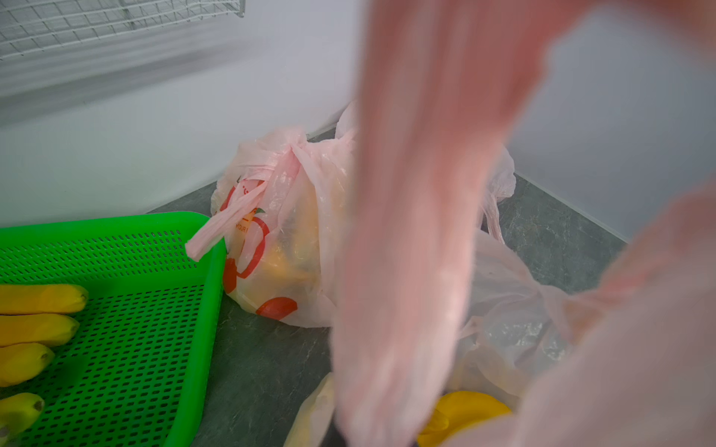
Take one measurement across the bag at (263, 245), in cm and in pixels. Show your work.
True size ≈ 21.2 cm
Opposite edges: (256, 313), (276, 130)
Size in the image = √((276 − 256)² + (313 − 130)²) = 184 px
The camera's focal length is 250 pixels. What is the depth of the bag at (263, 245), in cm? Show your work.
Depth = focal length × true size ÷ size in the image = 250 × 21.2 ÷ 184 = 28.8 cm
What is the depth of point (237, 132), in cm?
48.9
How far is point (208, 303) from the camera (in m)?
0.25
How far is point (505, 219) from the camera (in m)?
0.47
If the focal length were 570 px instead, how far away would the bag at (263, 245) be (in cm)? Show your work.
Depth = focal length × true size ÷ size in the image = 570 × 21.2 ÷ 184 = 65.7 cm
